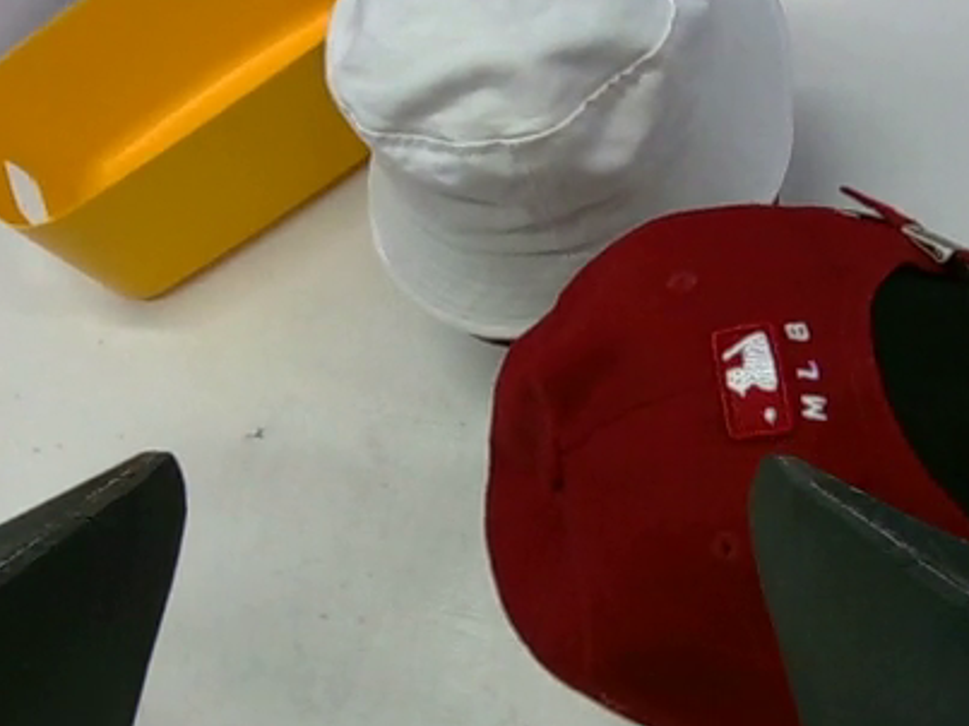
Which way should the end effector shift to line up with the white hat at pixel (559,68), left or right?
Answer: right
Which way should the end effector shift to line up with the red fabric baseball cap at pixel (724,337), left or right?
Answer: right
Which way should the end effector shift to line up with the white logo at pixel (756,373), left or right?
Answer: right
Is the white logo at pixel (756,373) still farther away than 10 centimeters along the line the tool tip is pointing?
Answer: no
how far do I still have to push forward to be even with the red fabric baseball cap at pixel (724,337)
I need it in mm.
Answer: approx. 72 millimeters
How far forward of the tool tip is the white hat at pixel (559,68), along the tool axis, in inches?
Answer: approx. 8.9 inches
